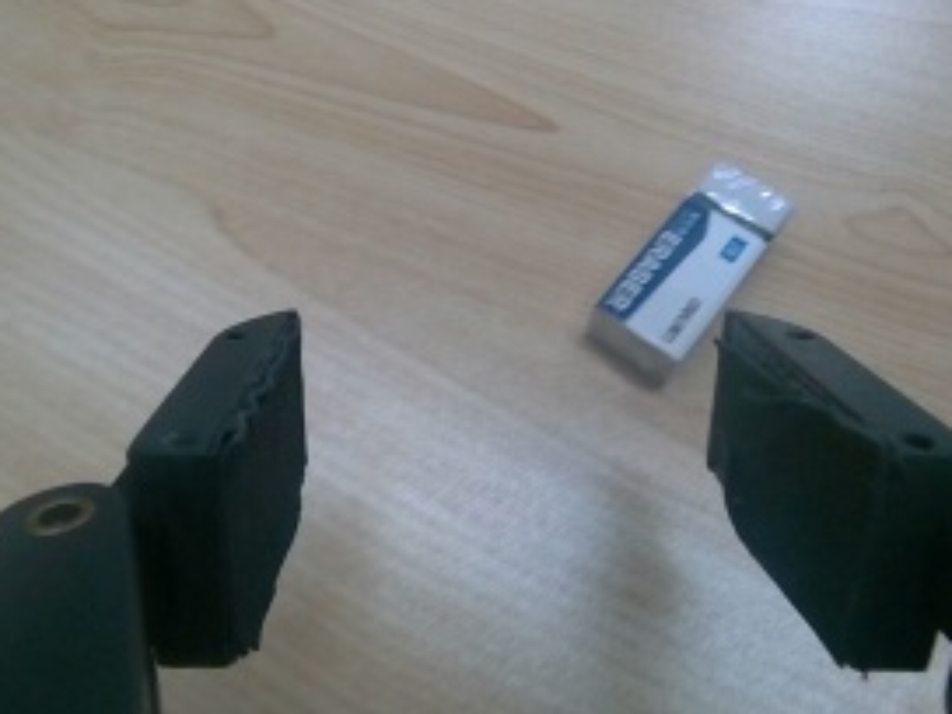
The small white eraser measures 1.7cm across.
